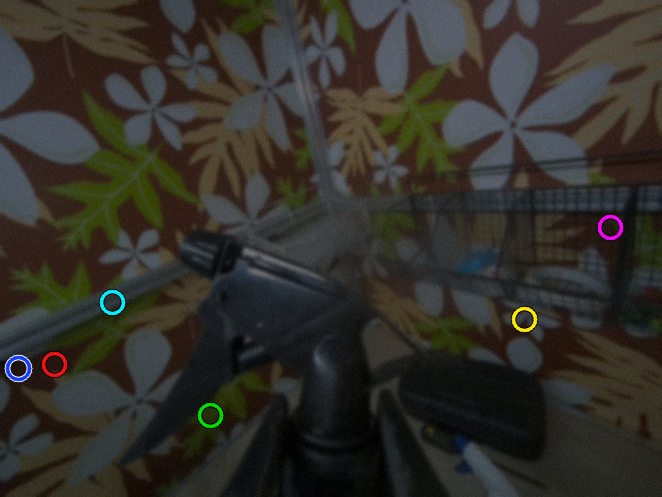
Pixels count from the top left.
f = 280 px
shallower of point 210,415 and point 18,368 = point 18,368
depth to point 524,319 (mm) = 556
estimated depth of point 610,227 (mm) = 405
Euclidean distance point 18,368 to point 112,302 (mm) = 153
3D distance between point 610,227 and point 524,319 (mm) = 221
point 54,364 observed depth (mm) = 473
